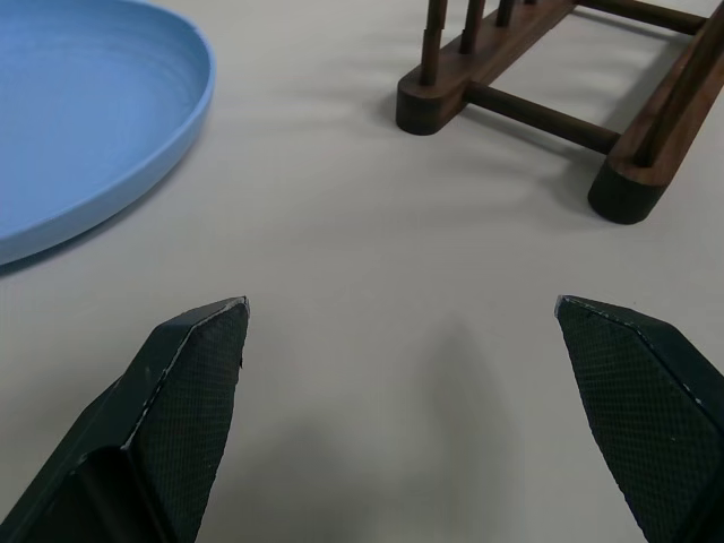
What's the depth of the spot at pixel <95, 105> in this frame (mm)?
~203 mm

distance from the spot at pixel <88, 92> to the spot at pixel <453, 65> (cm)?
~17.4 cm

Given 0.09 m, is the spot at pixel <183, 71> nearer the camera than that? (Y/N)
N

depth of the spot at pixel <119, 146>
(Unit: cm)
~18.2 cm

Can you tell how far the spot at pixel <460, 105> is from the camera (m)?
~0.210 m

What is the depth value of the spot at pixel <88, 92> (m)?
~0.209 m

